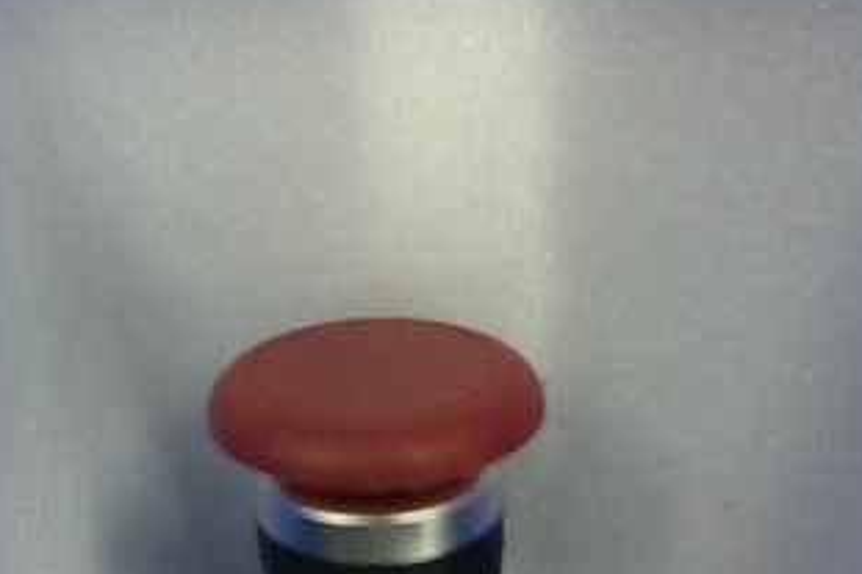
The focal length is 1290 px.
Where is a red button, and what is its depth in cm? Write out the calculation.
Position in the image: (378, 411)
Edges: (209, 417), (541, 417)
Size in the image = 541 − 209 = 332 px
Physical size ≈ 4.0 cm
Distance = focal length × physical size ÷ size in the image = 1290 × 4.0 ÷ 332 = 15.5 cm
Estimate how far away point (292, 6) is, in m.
0.166
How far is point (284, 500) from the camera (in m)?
0.147
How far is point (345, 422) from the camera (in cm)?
14.4
